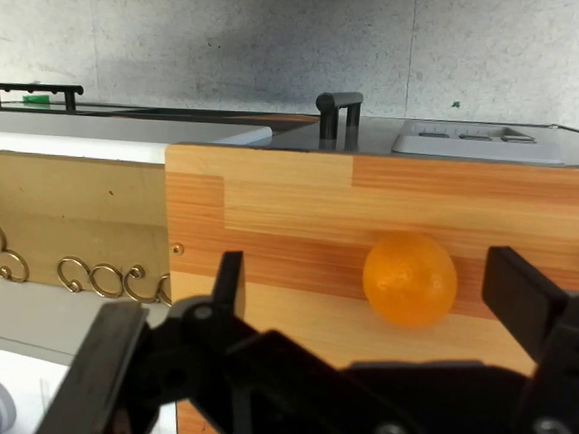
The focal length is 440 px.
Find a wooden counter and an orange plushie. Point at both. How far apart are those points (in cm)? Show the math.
Wooden counter: at (292, 202), depth ≈ 23.4 cm
Orange plushie: at (410, 279), depth ≈ 20.8 cm
Gap across the image ≈ 6.7 cm
Depth gap = 23.4 − 20.8 = 2.6 cm
Distance = √(gap across the image² + depth gap²) = √(6.7² + 2.6²) = 7.2 cm
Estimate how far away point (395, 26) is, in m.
0.688
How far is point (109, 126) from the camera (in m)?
0.345
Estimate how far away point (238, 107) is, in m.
0.797
